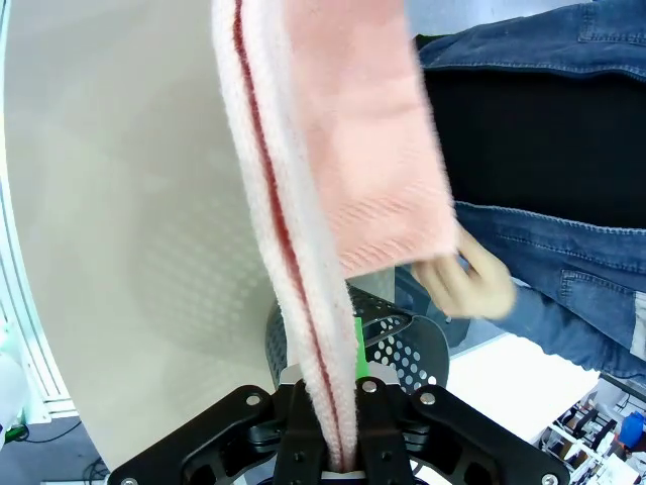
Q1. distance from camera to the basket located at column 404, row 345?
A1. Around 22.1 in.

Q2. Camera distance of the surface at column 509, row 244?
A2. Somewhere near 16.6 in.

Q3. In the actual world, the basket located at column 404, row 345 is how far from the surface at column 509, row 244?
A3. ~9.3 in

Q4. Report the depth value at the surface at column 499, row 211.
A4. It's 16.3 in away.

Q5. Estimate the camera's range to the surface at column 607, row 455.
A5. Approximately 86.6 in.

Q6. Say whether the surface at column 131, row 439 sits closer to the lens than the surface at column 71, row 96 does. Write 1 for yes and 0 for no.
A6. 0

